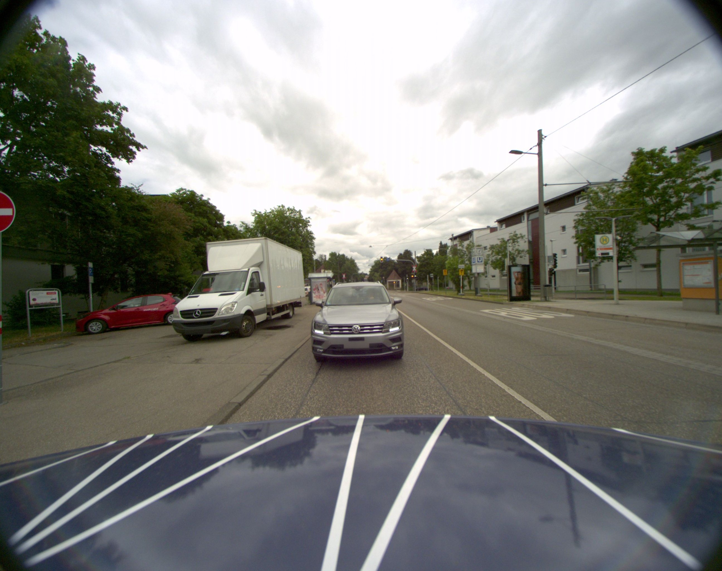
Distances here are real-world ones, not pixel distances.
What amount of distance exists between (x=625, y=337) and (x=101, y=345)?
616 inches

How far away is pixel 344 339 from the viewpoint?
15.1ft

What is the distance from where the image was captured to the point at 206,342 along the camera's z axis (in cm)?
825

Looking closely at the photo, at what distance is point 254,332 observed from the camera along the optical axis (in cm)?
822

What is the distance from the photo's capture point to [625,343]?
644cm

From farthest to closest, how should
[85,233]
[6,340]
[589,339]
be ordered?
[85,233]
[6,340]
[589,339]

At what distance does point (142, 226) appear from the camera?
576 inches

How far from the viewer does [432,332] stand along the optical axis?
856cm

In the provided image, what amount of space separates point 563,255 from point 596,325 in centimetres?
2615

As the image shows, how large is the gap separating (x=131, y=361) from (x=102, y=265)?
11739 mm

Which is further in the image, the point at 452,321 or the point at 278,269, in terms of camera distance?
the point at 452,321

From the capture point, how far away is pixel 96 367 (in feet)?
19.1

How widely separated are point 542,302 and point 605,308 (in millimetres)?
3805

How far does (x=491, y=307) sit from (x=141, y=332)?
711 inches

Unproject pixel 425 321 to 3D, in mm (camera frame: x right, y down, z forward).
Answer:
(2786, 1445, 11155)

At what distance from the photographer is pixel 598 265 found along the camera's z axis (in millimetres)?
23207

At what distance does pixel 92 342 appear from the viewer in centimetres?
904

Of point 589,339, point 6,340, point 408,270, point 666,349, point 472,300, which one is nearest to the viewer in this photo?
point 666,349

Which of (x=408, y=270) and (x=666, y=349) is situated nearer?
(x=666, y=349)

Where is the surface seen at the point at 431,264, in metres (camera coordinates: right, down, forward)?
(17.30, -5.94, 63.77)

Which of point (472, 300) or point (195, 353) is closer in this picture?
point (195, 353)

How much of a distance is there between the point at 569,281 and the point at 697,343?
27.4 meters

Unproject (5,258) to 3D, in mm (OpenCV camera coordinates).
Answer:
(-18828, -1586, 13394)
